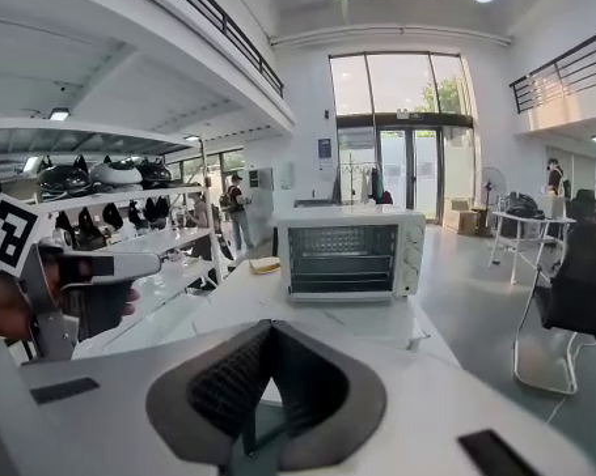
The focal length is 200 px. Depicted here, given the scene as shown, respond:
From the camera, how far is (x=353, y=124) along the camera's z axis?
4.301 meters

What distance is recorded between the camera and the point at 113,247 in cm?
126.5

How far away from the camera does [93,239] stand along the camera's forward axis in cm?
116.7

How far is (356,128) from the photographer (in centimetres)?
431.2

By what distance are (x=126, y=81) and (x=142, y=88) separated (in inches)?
11.32

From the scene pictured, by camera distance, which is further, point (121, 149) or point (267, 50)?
point (267, 50)

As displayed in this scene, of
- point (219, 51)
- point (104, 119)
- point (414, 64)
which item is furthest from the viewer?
point (414, 64)

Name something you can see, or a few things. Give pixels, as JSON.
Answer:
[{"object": "oven", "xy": [342, 259]}]

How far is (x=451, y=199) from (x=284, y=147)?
4.195m

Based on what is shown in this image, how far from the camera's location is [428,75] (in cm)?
352.6

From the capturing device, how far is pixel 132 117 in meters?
2.394

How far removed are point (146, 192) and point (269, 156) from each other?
13.345 feet

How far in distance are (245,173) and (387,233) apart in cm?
468.6

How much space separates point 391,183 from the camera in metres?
4.480

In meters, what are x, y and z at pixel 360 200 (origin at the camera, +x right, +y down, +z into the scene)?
(1.477, -0.859, 4.524)

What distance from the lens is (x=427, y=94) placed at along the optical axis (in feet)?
12.111

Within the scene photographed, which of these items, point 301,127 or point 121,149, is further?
point 301,127

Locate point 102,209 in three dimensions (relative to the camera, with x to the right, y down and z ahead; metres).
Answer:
(-1.690, -0.230, 1.236)
